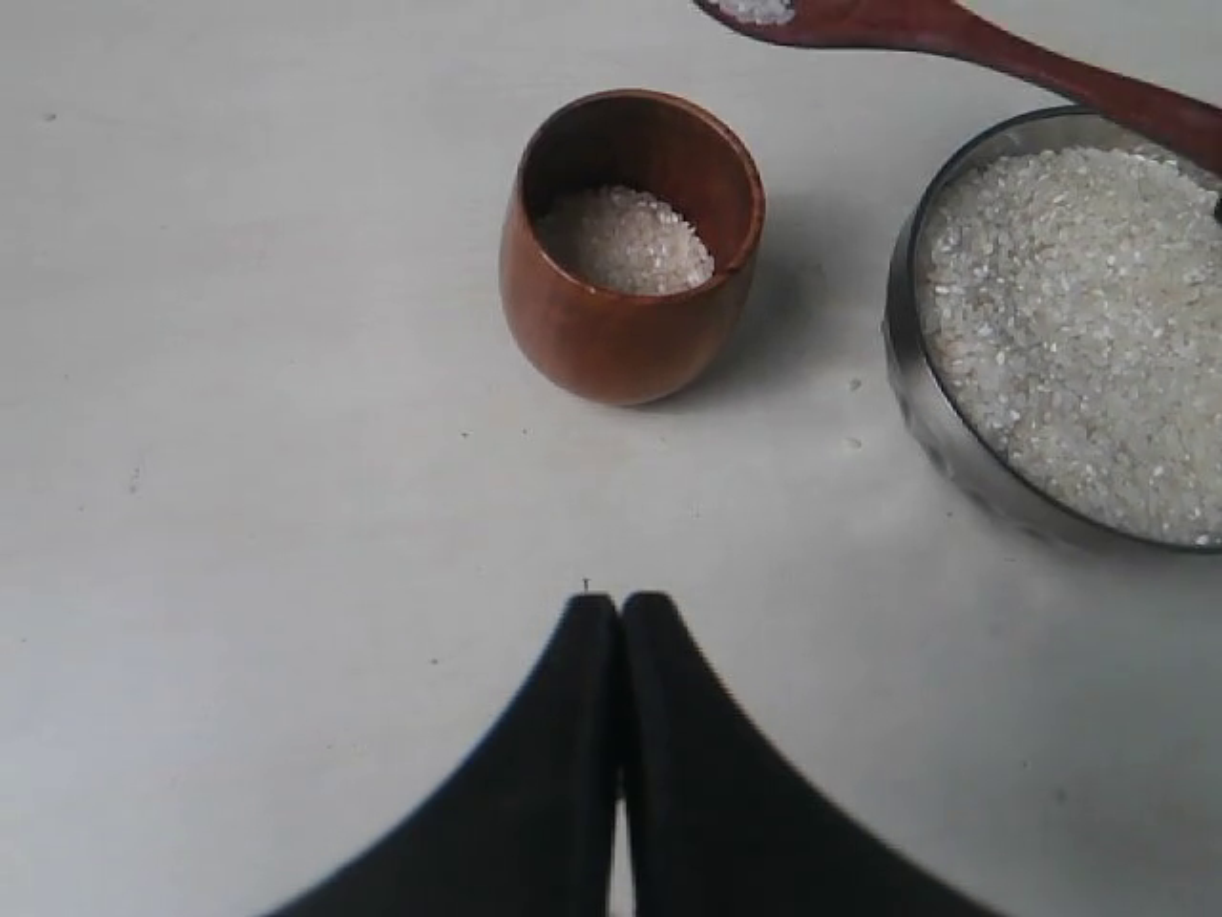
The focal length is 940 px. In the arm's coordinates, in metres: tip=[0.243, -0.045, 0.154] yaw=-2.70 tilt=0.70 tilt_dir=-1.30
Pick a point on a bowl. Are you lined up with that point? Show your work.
Bowl: at (617, 348)
Where the gripper would land, going straight down: (534, 709)
Error right in the picture ≈ 0.017 m
Error up in the picture ≈ 0.093 m
Picture right, in the arm's axes = (cos(yaw), sin(yaw)) = (cos(-2.70), sin(-2.70)) = (-0.904, -0.427)
Picture up, in the arm's axes = (-sin(yaw), cos(yaw)) = (0.427, -0.904)
Move = error right × picture right + error up × picture up = 0.017 × (-0.904, -0.427) + 0.093 × (0.427, -0.904) = (0.024, -0.091) m
Target = tip + move = (0.243, -0.045) + (0.024, -0.091) = (0.267, -0.136) m
Length of the move = √(0.024² + (-0.091)²) = 0.094 m
Lined up (within 0.02 m)? 0.094 ≥ 0.02, so no
